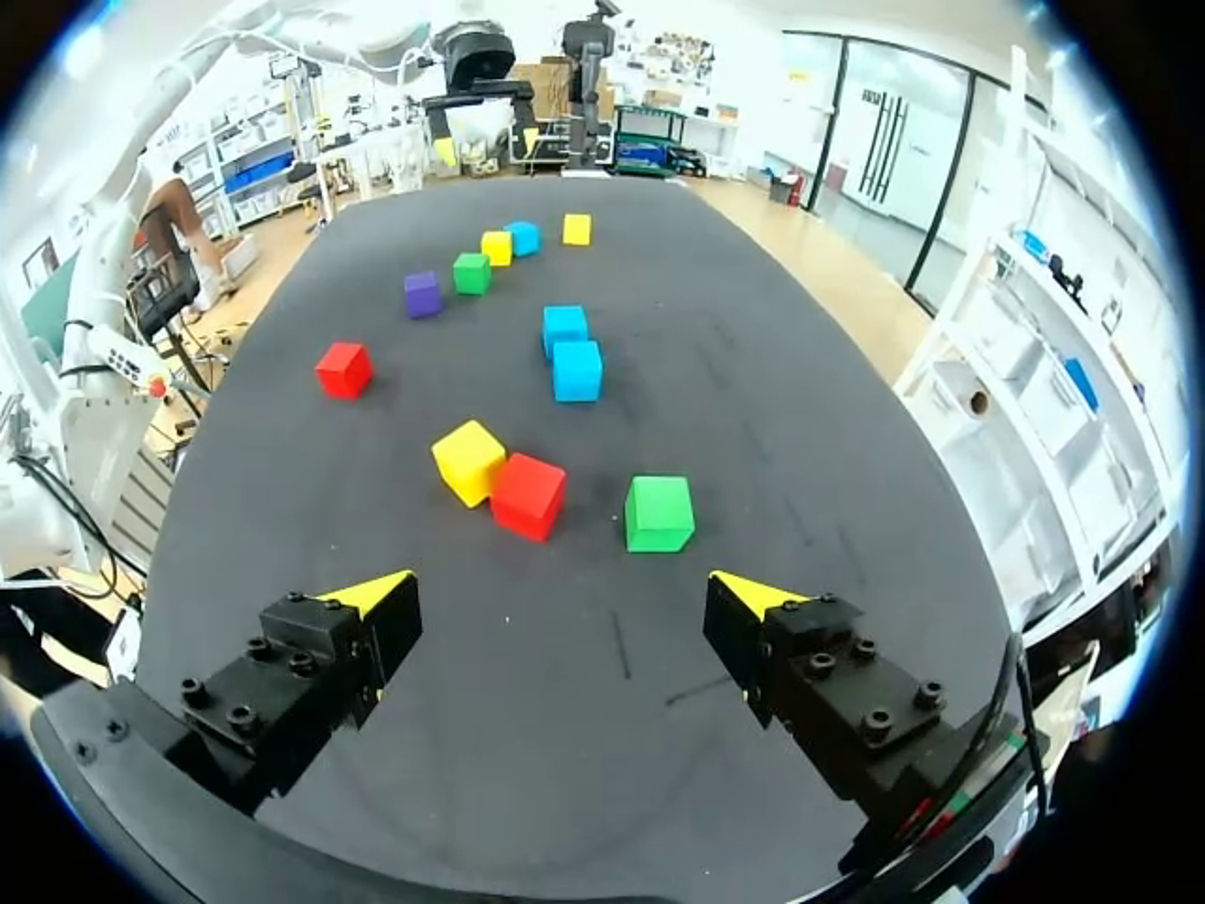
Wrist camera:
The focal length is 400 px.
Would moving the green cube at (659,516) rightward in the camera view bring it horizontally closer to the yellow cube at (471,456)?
no

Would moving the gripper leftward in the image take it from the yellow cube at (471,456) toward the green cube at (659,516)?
no

